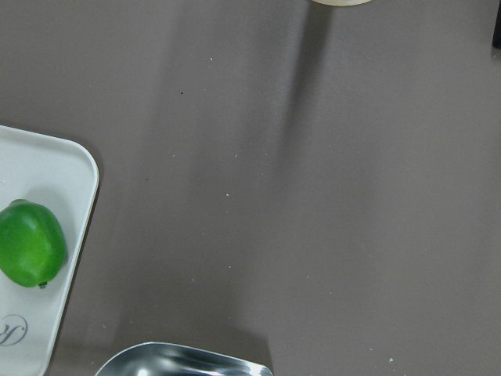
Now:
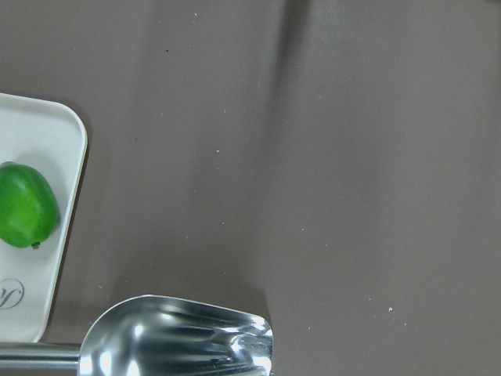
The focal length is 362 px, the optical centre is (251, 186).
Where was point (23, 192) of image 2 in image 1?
[34, 232]
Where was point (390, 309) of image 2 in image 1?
[390, 359]
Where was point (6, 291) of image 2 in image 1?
[9, 326]
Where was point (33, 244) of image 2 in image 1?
[40, 284]
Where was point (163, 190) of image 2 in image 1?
[172, 232]
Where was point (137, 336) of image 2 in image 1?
out of view
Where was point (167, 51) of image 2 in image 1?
[181, 93]
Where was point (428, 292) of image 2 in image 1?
[429, 344]
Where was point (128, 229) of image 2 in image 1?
[135, 269]
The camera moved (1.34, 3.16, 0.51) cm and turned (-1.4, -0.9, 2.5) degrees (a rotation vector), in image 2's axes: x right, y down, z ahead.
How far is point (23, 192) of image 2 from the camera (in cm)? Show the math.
Match in image 1: (34, 232)
Lens distortion: small
With the camera's turn undone = (34, 232) rotated by (1.4, 0.9, -2.5) degrees = (44, 232)
Parallax in y = 232 − 192 = 40 px
Pixels from centre = 232 − 186 = 46 px
Depth = (focal length × move down − pixels from centre × move ahead) ÷ parallax = (362 × 3.16 − 46 × 0.51) ÷ 40 = (1143.92 − 23.46) ÷ 40 = 1120.46 ÷ 40 = 28.0 cm
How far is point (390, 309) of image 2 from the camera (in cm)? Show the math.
Match in image 1: (390, 359)
Lens distortion: small
With the camera's turn undone = (390, 359) rotated by (1.4, 0.9, -2.5) degrees = (402, 343)
Parallax in y = 343 − 309 = 34 px
Pixels from centre = 343 − 186 = 157 px
Depth = (focal length × move down − pixels from centre × move ahead) ÷ parallax = (362 × 3.16 − 157 × 0.51) ÷ 34 = (1143.92 − 80.07) ÷ 34 = 1063.85 ÷ 34 = 31.3 cm
